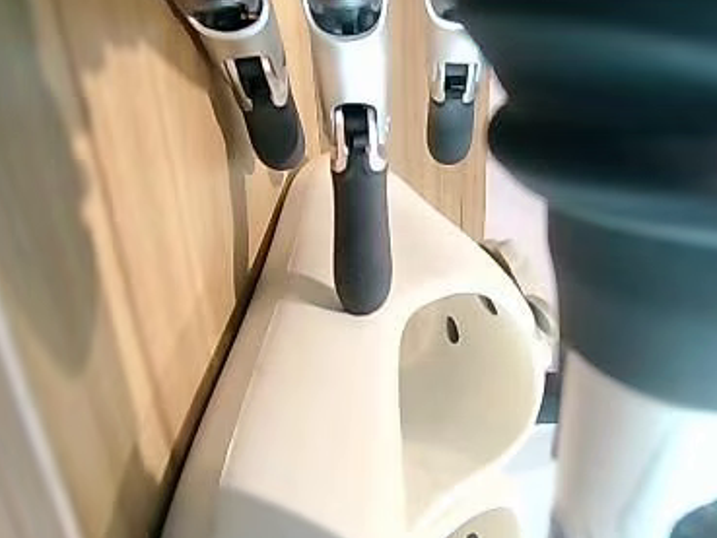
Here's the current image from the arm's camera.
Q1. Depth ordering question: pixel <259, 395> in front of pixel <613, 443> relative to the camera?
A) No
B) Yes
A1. A

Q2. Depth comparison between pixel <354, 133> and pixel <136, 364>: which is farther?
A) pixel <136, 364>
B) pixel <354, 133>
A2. B

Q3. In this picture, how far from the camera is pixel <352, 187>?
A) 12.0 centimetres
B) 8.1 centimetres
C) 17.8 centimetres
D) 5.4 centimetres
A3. A

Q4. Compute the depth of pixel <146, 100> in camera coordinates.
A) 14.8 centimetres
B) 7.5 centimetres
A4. B

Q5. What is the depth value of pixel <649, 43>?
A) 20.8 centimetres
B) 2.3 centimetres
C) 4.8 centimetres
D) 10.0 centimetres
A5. C

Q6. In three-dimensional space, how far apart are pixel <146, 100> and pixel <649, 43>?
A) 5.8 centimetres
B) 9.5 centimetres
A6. A

